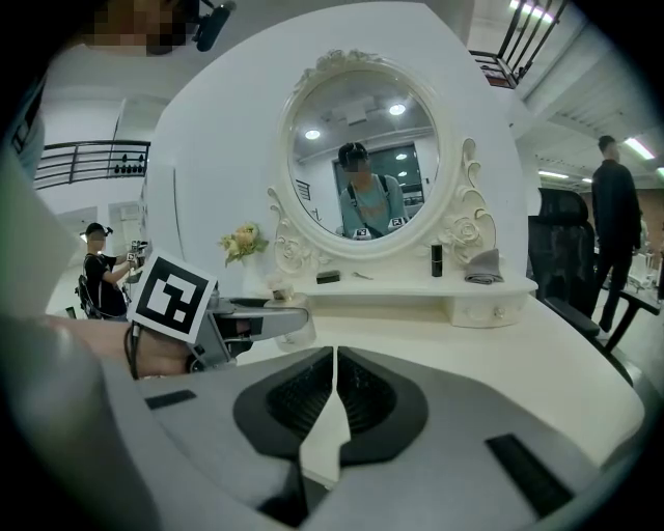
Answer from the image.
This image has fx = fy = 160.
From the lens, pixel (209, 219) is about 711 millimetres away.
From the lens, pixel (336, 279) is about 417 millimetres away.
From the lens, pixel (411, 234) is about 356 millimetres away.
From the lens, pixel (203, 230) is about 762 millimetres away.
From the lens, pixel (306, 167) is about 458 millimetres away.
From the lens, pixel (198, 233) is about 796 millimetres away.
